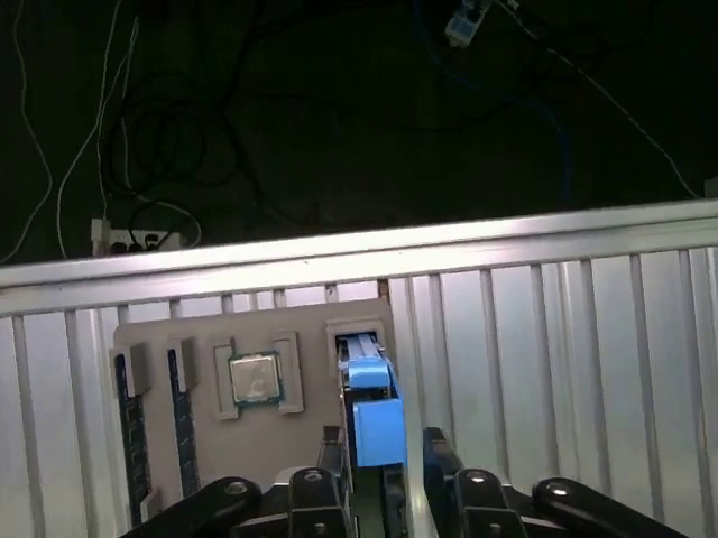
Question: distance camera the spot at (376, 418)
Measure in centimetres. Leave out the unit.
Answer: 18.1

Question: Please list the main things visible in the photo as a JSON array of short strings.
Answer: ["black gripper fingers", "grey tray", "processor chip", "memory modules", "part with bright blue pieces", "ribbed metal surface", "cables", "power strip"]

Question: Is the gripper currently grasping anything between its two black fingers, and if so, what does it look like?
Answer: It is unclear whether the gripper is grasping anything, although a part with bright blue pieces lies between or very near its fingers.

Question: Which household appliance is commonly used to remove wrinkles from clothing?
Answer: A clothes iron.

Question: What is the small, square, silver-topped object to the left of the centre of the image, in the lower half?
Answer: It is a computer processor chip.

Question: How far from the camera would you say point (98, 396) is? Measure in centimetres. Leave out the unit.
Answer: 33.5

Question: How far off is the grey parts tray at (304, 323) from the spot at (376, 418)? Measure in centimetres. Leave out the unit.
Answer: 15.9

